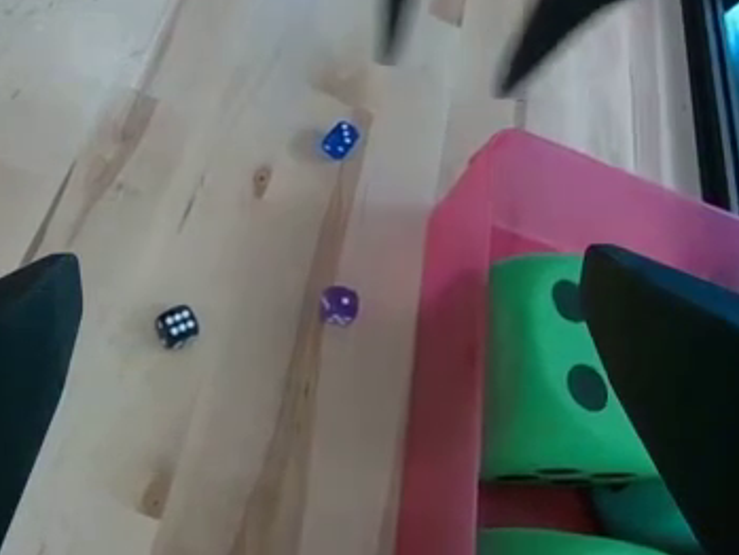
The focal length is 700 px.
Which side of the frame, right or left, would you cut away to lose the black die seen at column 174, row 325 while keeping the purple die seen at column 339, row 303?
Left.
If you cut the photo vertically between the purple die seen at column 339, row 303 and the black die seen at column 174, row 325, would the black die seen at column 174, row 325 be on the left-hand piece?
Yes.
